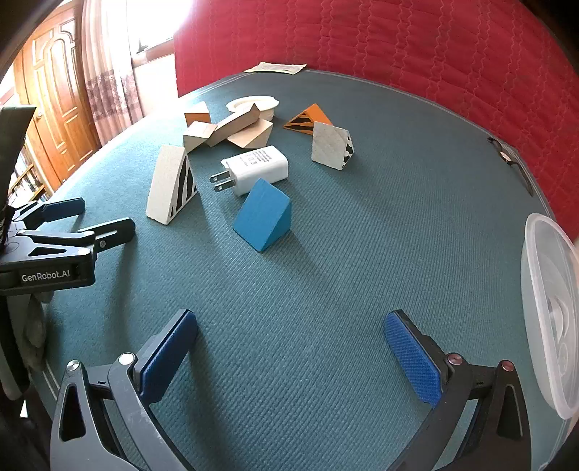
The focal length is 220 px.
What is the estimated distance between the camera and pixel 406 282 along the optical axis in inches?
4.82

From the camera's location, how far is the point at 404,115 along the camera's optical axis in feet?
0.96

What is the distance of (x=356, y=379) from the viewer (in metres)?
0.09

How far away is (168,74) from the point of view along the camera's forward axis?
3.284ft

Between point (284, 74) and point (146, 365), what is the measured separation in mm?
580

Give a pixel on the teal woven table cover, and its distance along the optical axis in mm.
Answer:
[326, 253], 135 mm

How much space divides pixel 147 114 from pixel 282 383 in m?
2.05

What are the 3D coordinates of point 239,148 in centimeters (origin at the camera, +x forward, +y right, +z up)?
(20.8, -5.1, 9.8)

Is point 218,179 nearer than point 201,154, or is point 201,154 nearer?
point 218,179

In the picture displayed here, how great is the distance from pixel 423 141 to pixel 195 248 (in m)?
0.30

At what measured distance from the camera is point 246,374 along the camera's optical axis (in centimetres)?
9.4

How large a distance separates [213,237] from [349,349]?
0.11 meters

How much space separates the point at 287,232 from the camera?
14.5cm

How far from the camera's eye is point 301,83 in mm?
371

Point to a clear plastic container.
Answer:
[550, 312]

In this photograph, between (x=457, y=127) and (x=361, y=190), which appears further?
(x=457, y=127)

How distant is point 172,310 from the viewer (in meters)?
0.11

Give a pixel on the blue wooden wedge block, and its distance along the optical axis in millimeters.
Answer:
(263, 220), 134 millimeters

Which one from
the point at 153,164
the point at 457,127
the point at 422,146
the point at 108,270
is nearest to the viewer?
the point at 108,270

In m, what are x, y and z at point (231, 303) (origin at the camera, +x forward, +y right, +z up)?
(0.116, -0.032, -0.032)
